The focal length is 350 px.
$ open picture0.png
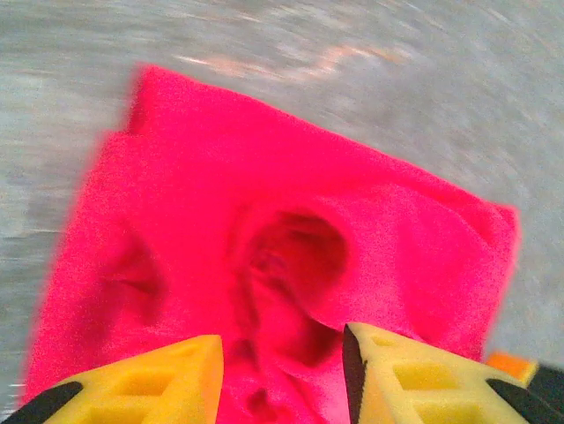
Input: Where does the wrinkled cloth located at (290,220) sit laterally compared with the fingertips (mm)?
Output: right by 4
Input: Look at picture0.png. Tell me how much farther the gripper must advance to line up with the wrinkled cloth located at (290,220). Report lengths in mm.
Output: 100
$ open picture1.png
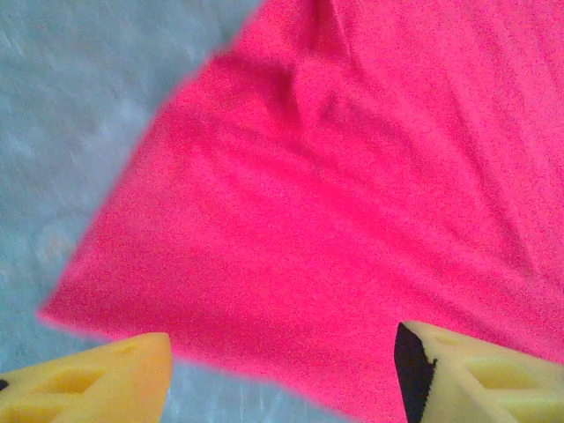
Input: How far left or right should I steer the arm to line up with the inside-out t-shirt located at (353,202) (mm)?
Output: right by 45
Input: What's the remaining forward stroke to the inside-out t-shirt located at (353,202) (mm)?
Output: 134
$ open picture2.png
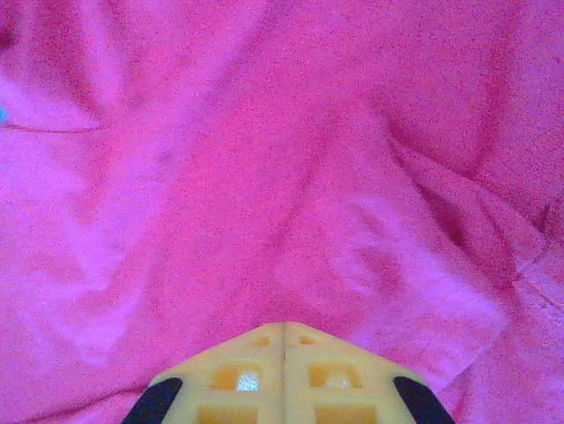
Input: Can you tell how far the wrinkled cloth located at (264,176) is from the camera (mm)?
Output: 160
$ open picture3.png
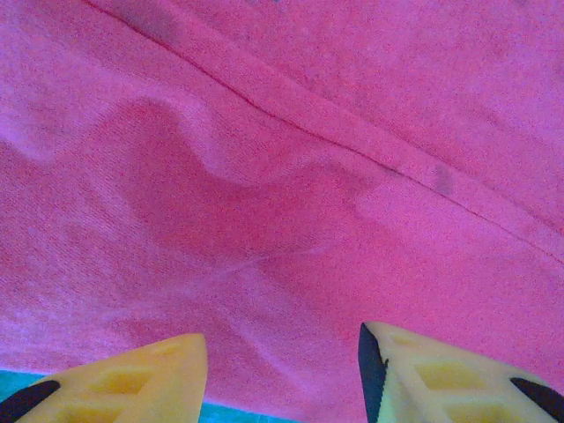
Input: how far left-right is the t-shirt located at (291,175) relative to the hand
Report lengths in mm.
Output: right by 3
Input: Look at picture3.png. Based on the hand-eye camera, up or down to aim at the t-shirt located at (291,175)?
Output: up
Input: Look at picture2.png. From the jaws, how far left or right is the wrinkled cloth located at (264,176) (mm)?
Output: left by 10
